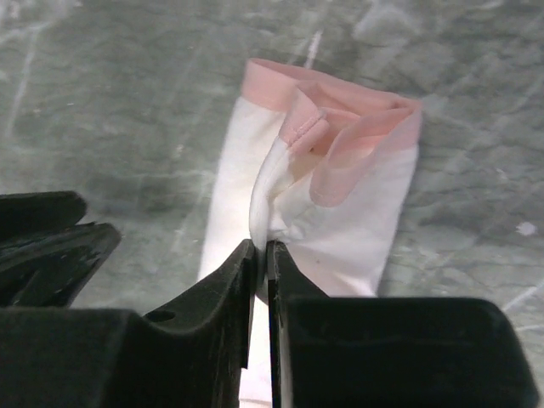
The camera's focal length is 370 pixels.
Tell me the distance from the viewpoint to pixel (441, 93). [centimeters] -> 15.0 centimetres
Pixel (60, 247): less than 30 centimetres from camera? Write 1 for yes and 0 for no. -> 1
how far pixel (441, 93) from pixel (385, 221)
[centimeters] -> 6.0 centimetres
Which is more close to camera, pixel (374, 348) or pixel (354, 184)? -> pixel (374, 348)
